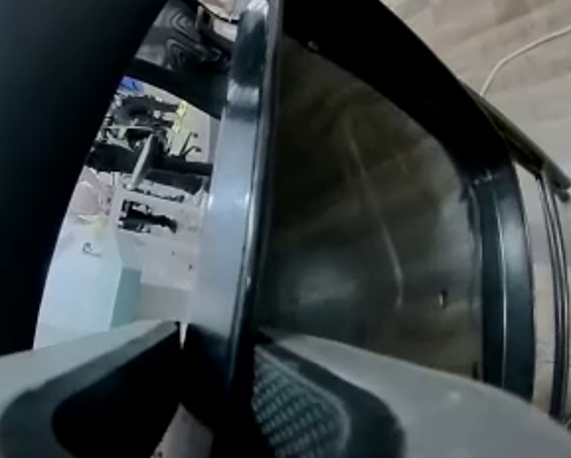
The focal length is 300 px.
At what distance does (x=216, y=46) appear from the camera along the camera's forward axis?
676mm

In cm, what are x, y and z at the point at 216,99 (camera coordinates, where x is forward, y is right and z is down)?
(69.5, -16.8, -32.9)

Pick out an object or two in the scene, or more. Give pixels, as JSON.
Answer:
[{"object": "seat panel", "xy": [234, 184]}]

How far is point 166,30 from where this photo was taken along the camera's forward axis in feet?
2.10

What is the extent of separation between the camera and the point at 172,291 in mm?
377

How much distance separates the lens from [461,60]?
749 mm

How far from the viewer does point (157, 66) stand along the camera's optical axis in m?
0.56

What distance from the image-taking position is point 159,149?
776 mm

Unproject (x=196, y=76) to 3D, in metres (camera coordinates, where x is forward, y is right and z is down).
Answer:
(0.662, -0.213, -0.386)

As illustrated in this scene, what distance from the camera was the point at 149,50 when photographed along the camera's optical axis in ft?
1.84

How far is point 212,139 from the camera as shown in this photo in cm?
262.8
